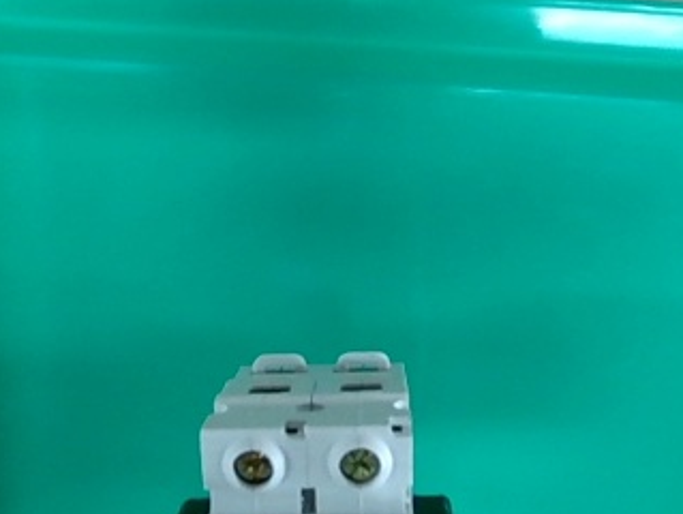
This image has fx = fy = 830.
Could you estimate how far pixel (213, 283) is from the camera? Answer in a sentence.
Its depth is about 0.241 meters.

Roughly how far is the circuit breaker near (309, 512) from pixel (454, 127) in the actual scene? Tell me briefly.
Around 0.118 meters, point to point.

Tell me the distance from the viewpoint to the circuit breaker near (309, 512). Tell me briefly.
About 0.138 meters.

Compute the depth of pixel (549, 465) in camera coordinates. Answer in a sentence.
The camera is 0.245 meters from pixel (549, 465).

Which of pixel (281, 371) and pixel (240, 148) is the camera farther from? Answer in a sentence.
Pixel (240, 148) is further away.

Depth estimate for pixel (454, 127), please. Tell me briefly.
Looks like 0.220 meters.

